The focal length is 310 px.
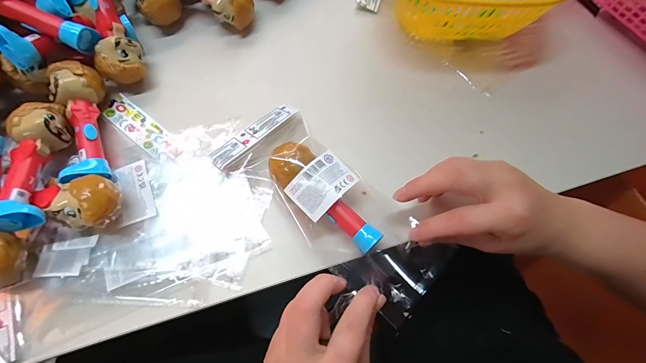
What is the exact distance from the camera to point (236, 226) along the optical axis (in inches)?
11.42

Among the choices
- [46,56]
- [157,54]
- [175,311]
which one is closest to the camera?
[175,311]

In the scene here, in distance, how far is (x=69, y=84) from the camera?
0.29 m

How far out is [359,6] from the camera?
0.39 m

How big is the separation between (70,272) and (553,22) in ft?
1.95

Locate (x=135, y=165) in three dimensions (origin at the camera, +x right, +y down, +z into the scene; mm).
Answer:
(-184, -16, 306)

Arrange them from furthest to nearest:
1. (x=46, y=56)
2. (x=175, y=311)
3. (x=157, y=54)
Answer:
1. (x=157, y=54)
2. (x=46, y=56)
3. (x=175, y=311)

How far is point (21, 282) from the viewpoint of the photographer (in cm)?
26.1

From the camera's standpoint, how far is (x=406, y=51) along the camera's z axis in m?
0.38

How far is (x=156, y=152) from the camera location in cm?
31.3

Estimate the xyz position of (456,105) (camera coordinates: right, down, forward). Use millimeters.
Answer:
(159, -91, 372)

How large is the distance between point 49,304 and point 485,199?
0.36 metres

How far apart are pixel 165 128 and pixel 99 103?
6.7cm

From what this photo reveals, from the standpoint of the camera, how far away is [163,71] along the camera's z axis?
1.151 ft

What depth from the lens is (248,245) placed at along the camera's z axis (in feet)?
0.93

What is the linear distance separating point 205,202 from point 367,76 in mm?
244

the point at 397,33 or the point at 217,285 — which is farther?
the point at 397,33

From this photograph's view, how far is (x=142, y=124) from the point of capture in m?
0.32

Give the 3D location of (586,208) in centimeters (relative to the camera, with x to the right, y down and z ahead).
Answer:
(23.0, 2.3, 27.2)

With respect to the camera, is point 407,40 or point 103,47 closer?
point 103,47

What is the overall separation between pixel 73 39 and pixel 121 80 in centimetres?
4.8

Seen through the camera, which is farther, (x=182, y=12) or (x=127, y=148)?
(x=182, y=12)

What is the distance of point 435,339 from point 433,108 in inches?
11.50
